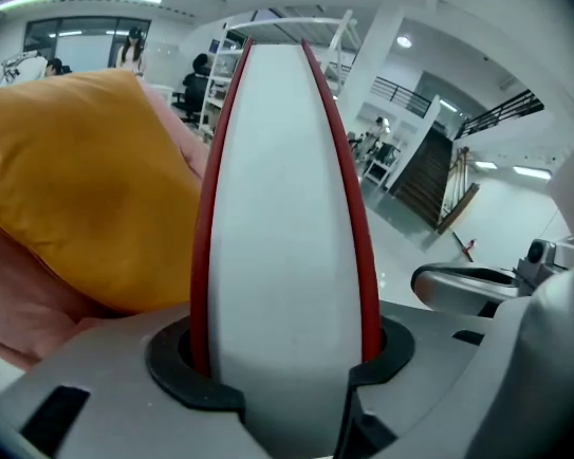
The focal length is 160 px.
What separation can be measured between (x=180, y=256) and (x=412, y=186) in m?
4.262

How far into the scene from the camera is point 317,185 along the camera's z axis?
0.276 ft

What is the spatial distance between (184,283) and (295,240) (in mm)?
290

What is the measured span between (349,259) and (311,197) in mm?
38

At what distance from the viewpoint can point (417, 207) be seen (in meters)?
2.924

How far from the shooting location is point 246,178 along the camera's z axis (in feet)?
0.276

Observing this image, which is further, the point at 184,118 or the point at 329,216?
the point at 184,118

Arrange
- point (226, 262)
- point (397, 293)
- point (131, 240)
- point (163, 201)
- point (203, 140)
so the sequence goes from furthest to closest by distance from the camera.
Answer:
1. point (203, 140)
2. point (397, 293)
3. point (163, 201)
4. point (131, 240)
5. point (226, 262)

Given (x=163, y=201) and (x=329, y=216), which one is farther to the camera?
(x=163, y=201)

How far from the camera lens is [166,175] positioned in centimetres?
24.5

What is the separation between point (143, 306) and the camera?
168 millimetres

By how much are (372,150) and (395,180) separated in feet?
6.521

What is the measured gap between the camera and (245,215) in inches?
3.17

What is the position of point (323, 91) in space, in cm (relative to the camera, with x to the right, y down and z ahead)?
(3.0, -10.3, 9.5)

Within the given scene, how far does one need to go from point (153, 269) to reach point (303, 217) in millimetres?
251

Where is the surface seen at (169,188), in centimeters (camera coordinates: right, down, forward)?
(-22.2, -7.4, 25.4)

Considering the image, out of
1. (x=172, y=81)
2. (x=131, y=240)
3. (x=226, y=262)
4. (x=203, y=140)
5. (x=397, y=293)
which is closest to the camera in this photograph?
(x=226, y=262)

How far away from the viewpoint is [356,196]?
0.084 metres

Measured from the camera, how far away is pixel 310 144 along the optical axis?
3.48 inches

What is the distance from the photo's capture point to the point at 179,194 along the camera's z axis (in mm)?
286

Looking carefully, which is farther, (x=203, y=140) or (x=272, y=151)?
(x=203, y=140)

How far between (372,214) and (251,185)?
1.972 meters

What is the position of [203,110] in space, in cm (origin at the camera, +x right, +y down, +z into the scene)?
(-133.2, -189.9, 197.3)
